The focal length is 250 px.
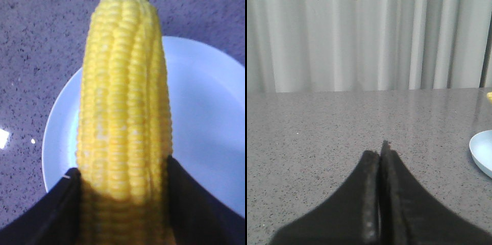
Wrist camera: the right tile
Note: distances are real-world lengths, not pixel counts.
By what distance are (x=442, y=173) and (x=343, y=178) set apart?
0.154 metres

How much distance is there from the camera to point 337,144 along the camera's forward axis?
48.0cm

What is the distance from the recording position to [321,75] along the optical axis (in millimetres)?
772

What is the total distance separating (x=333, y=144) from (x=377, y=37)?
0.398 meters

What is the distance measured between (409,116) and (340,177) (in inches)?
10.57

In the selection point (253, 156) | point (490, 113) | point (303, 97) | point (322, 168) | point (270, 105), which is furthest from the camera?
point (303, 97)

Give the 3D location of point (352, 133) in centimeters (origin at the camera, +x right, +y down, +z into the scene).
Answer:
(-3.5, 2.2, 52.3)

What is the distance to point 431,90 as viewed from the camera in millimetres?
797

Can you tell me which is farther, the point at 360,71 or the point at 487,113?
the point at 360,71

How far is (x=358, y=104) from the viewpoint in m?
0.678

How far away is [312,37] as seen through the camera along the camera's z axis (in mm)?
725

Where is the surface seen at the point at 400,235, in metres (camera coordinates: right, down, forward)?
(0.008, 0.030, 0.068)

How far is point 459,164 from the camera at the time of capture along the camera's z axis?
1.361 feet

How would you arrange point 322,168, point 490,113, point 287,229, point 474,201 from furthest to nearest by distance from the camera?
point 490,113
point 322,168
point 474,201
point 287,229

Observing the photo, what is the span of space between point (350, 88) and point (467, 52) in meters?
0.393

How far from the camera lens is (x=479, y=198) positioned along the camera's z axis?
0.341 metres

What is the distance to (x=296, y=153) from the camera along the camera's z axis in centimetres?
45.5

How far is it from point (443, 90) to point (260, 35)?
0.569m

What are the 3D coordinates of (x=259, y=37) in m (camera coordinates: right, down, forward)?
(-0.308, -0.241, 0.715)

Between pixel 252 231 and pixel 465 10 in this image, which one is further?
pixel 465 10

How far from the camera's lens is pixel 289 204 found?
33.9 cm

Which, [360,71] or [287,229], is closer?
[287,229]

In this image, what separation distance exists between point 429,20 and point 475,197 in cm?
56.9
